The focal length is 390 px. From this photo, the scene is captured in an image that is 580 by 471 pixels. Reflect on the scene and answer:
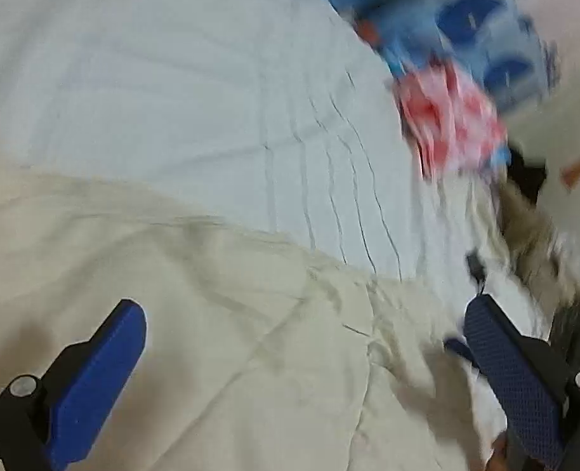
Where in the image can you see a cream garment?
[191, 378]

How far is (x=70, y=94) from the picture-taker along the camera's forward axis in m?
0.289

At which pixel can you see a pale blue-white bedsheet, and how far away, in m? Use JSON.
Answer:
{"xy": [101, 73], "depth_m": 0.332}

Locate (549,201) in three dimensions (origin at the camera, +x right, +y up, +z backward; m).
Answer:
(1.135, 0.121, -1.440)

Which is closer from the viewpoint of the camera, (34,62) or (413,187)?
(34,62)

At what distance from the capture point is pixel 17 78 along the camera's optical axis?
0.248 m

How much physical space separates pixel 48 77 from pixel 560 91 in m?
1.853

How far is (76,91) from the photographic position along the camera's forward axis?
0.973 ft

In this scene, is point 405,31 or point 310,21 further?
point 405,31

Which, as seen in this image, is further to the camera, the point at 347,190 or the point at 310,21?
the point at 310,21

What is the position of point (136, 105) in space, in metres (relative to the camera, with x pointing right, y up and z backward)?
(-0.154, 0.126, -0.353)

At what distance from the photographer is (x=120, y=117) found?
13.00 inches

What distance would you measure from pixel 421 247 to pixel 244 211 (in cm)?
35.7

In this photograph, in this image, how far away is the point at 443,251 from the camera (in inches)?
27.48

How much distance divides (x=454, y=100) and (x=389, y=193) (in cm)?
56.8

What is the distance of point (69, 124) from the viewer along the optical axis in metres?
0.277

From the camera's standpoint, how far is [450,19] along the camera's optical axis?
2.881ft

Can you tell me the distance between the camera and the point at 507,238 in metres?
0.977

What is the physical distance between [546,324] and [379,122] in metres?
0.769
